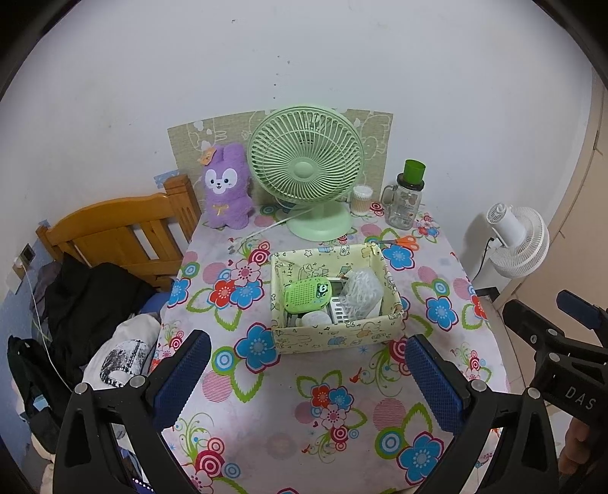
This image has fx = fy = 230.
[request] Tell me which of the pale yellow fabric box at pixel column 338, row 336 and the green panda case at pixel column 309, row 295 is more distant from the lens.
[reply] green panda case
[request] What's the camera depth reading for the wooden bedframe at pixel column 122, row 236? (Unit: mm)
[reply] 664
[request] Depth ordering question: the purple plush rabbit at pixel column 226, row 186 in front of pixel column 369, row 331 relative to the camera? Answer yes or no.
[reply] No.
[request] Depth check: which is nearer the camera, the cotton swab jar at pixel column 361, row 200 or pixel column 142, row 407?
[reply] pixel column 142, row 407
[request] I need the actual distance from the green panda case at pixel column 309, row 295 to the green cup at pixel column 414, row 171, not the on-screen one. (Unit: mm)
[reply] 375
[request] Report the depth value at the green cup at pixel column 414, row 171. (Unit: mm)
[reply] 475
